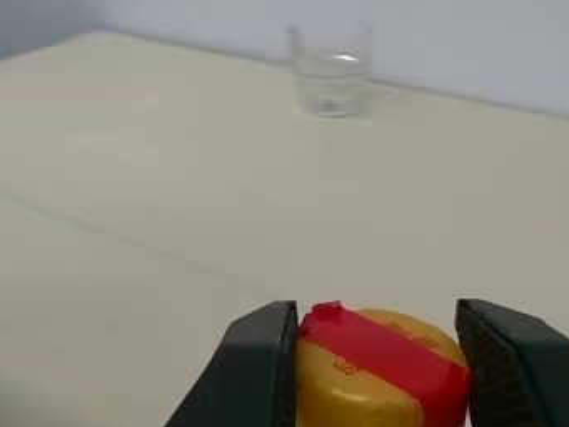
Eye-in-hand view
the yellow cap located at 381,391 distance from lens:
82 mm.
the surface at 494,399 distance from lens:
79 mm.
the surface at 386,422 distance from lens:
80 mm.
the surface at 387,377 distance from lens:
84 mm.
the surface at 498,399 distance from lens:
78 mm.
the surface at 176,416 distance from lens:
69 mm.
